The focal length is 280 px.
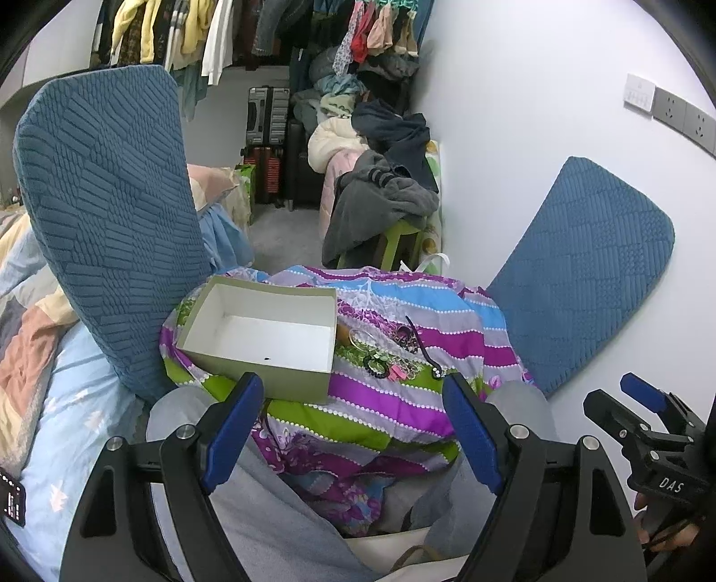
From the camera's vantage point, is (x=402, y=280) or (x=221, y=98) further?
(x=221, y=98)

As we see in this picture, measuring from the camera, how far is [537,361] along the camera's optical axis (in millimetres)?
506

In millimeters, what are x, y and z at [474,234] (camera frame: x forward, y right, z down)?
(888, 434, -234)

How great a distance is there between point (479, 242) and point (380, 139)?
676 mm

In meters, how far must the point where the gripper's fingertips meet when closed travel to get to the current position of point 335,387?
0.35

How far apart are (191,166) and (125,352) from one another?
0.50 m

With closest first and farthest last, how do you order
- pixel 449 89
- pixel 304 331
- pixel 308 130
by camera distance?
pixel 304 331 < pixel 449 89 < pixel 308 130

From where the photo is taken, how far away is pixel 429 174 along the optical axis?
3.573 feet

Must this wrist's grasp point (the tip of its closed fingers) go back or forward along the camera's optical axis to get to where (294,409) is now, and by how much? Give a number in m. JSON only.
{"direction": "forward", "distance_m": 0.293}

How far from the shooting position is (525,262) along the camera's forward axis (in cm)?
58.0

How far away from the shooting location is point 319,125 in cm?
131.0

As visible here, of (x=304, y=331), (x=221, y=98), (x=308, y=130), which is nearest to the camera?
(x=304, y=331)

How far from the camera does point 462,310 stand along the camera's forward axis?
2.027ft

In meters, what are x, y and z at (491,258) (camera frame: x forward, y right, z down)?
(0.788, 0.443, -0.135)

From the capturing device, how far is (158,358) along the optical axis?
0.36 meters

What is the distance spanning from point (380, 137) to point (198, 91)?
1.27m

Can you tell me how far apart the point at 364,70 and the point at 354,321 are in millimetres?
1489

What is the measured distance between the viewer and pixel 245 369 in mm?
368

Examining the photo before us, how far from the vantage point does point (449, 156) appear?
1031mm

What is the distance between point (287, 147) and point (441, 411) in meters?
1.65

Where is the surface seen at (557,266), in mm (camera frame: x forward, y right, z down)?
(481, 454, -75)

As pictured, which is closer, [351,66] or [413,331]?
[413,331]

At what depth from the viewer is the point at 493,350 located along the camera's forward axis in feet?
1.90

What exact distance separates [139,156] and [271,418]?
454 millimetres

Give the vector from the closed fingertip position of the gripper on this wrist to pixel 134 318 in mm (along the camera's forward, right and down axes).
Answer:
(165, -302, -11)

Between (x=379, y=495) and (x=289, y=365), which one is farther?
(x=379, y=495)

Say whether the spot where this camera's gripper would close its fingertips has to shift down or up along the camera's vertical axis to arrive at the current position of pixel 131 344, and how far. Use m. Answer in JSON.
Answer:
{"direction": "down", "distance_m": 0.026}
